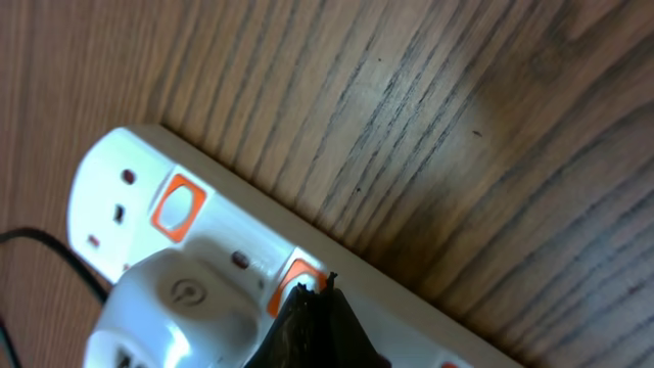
Compared with the spot at 489,208, is the spot at 15,174 farther from the camera?

Yes.

I need to know which is nearer the camera, the spot at 36,267 or the spot at 332,137. Tell me briefly.

Should be the spot at 332,137.

How far back from the lens is the spot at 458,156? [metres] Tell me briefly.

Depth: 0.101 m.

